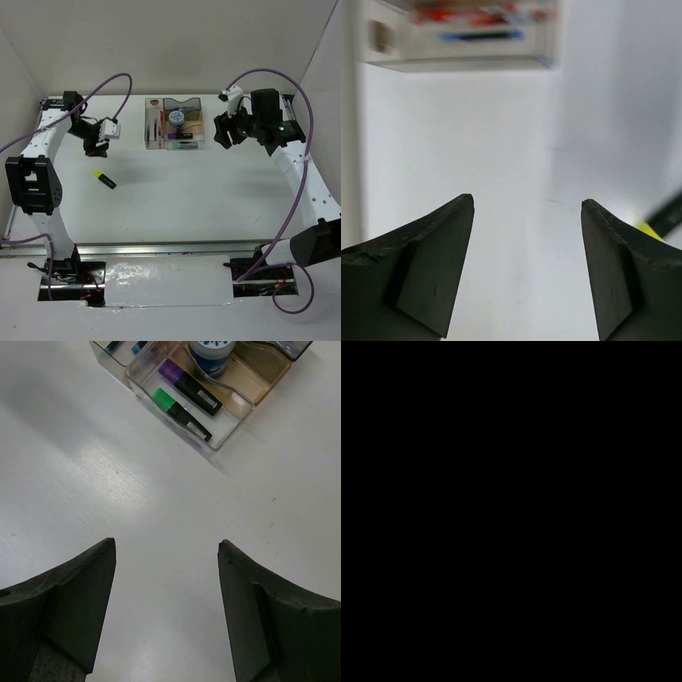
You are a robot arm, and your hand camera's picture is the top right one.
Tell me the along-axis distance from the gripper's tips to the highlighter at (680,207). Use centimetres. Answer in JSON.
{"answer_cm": 7.3}

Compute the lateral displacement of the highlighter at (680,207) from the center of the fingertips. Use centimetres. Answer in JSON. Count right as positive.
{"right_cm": 15.3}

